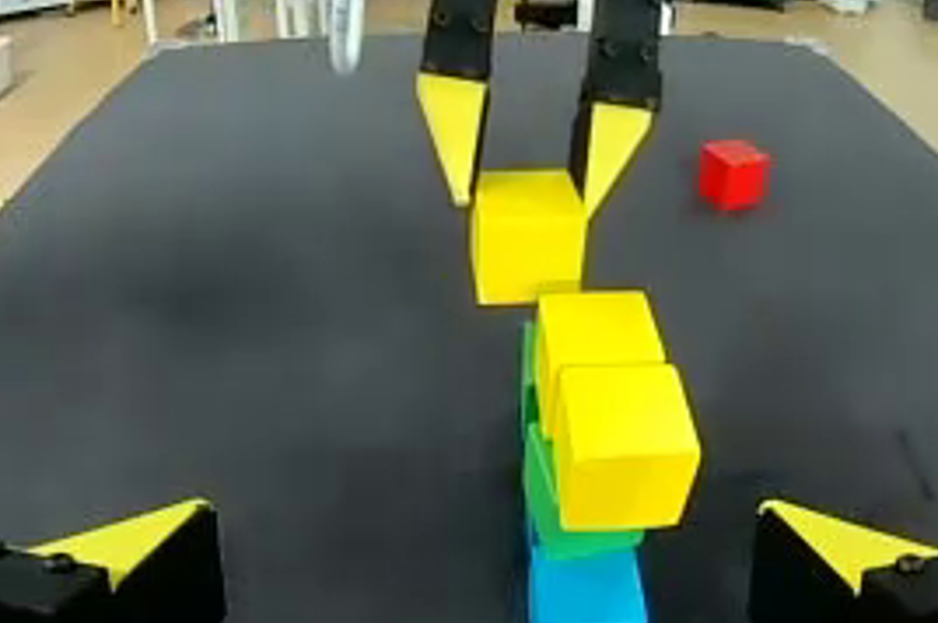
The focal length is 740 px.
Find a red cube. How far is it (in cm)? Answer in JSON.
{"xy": [736, 173], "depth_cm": 41.6}
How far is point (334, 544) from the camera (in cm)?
23.3
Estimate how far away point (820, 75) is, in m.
0.635
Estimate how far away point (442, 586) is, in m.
0.222
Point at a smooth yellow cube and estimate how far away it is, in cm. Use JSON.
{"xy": [586, 330], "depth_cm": 19.6}
